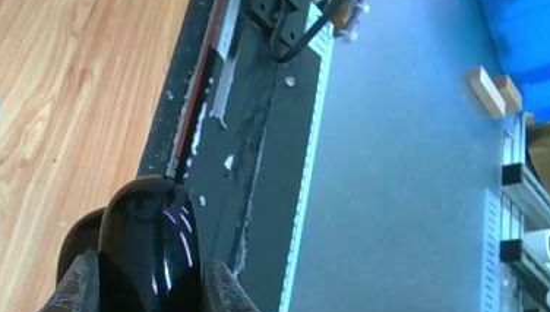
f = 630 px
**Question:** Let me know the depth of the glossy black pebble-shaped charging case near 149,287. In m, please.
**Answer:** approx. 0.132 metres

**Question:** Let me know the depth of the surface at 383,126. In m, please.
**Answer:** approx. 0.666 metres

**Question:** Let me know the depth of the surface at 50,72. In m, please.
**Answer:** approx. 0.361 metres

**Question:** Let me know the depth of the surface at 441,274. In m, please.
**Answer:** approx. 0.703 metres

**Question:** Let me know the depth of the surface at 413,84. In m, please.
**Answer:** approx. 0.737 metres

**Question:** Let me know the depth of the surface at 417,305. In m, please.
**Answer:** approx. 0.651 metres

